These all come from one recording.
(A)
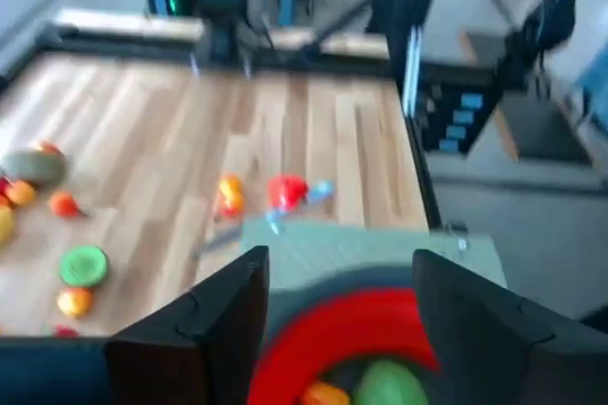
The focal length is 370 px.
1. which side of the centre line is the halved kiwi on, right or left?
left
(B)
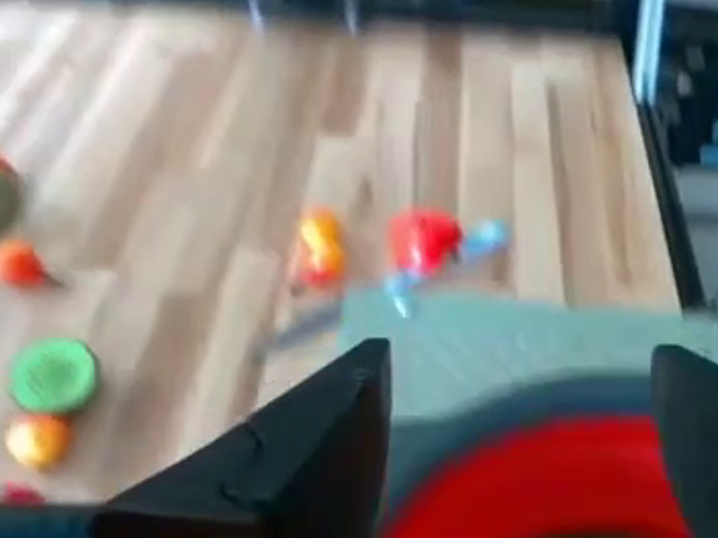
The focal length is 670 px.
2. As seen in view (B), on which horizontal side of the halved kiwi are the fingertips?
right
